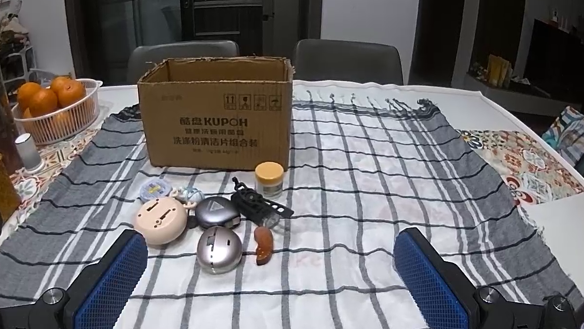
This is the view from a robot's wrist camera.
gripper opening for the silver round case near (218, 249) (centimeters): 5.2
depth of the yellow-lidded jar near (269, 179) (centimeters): 41.0
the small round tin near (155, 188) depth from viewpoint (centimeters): 41.5
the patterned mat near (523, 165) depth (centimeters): 49.2
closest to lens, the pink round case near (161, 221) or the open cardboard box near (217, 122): pink round case
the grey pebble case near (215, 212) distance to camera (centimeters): 36.7
